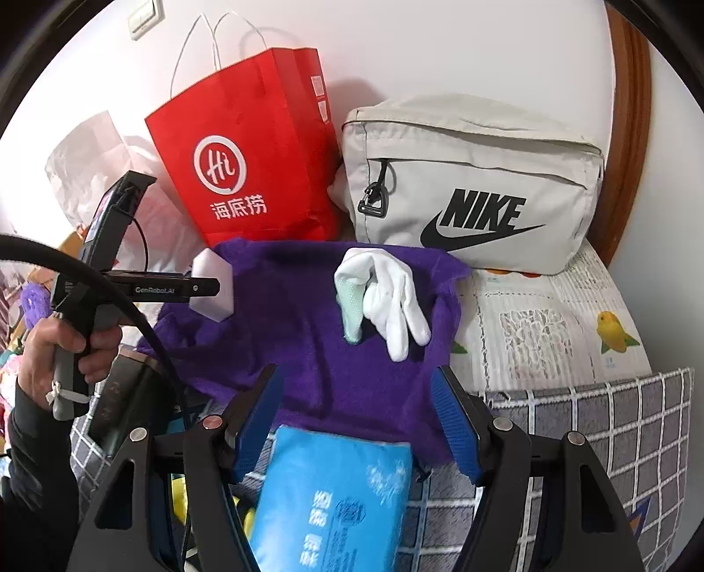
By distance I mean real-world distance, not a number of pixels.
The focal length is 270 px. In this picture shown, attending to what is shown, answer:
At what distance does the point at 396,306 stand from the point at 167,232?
1.266ft

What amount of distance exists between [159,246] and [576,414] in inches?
22.48

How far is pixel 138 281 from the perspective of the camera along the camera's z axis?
15.6 cm

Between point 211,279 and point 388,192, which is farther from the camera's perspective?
point 388,192

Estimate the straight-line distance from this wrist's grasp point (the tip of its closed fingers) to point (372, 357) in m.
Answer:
0.120

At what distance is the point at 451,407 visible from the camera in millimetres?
90

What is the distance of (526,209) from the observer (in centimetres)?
23.7

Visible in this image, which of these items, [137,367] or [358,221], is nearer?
[137,367]

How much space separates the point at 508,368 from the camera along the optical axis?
0.719 feet

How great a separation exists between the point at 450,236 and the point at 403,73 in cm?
25.5

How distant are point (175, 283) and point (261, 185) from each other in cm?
16.6

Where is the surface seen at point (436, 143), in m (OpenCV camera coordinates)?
(0.082, -0.161, 0.239)

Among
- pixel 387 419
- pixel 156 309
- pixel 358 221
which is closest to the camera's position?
pixel 387 419

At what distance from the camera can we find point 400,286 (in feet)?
0.724

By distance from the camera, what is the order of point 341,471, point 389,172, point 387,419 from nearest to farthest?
point 341,471 → point 387,419 → point 389,172

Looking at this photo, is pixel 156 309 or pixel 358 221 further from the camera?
pixel 156 309

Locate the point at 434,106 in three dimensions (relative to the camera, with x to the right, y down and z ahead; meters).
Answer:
(0.086, -0.216, 0.239)

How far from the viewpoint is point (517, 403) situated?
0.182 metres

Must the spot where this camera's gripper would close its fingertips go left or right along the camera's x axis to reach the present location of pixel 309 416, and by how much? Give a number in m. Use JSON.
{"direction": "left", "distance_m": 0.037}

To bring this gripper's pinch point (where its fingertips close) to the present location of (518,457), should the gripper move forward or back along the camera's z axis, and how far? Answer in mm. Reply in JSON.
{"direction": "back", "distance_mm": 73}

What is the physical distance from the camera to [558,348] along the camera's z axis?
0.217 meters

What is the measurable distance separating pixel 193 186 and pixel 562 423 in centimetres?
50.3

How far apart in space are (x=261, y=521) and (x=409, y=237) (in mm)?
296

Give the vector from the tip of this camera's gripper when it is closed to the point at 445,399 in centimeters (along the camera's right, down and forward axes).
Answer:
(3.3, 0.2, -3.3)

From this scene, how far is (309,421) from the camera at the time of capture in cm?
18.0

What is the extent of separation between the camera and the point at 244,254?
359 millimetres

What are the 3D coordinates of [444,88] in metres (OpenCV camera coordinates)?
(0.125, -0.304, 0.289)
